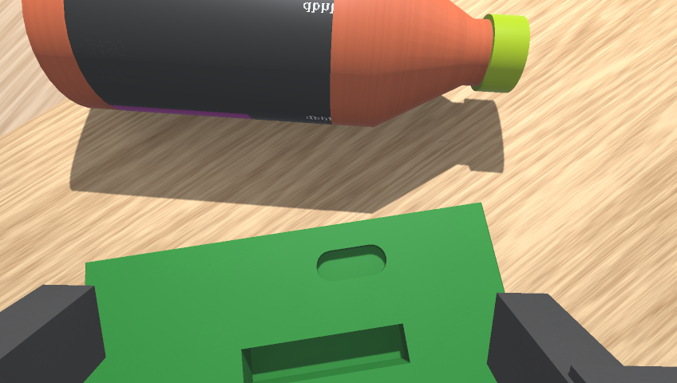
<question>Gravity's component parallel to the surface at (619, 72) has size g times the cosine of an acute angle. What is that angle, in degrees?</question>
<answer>approximately 90 deg</answer>
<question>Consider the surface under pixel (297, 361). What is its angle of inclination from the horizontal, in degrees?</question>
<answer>approximately 0 deg</answer>
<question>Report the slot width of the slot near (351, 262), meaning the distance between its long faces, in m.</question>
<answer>approximately 0.012 metres</answer>
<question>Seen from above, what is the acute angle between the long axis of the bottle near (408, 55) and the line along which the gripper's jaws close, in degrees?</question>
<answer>approximately 4 deg</answer>
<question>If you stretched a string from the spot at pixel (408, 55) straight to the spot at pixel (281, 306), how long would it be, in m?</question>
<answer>approximately 0.102 metres</answer>
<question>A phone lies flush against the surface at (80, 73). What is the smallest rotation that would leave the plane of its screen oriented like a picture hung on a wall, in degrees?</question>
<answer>approximately 25 deg</answer>
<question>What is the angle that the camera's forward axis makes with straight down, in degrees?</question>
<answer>approximately 15 deg</answer>
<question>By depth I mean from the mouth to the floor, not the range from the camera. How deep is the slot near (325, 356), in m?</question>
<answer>approximately 0.013 metres</answer>
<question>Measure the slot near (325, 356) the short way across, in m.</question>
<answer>approximately 0.014 metres</answer>
